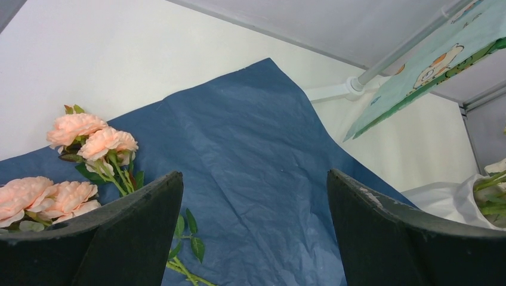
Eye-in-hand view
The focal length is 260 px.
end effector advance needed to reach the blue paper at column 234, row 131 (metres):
0.26
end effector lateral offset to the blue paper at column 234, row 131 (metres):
0.04 to the left
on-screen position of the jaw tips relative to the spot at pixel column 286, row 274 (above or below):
above
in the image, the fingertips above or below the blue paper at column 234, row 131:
below
